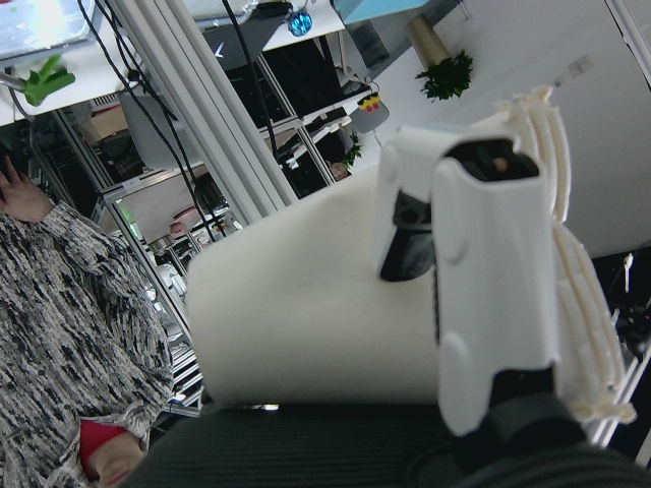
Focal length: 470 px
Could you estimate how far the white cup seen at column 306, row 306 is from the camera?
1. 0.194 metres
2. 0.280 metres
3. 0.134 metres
3. 0.134 metres
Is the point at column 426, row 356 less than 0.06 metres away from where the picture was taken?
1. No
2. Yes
1. No
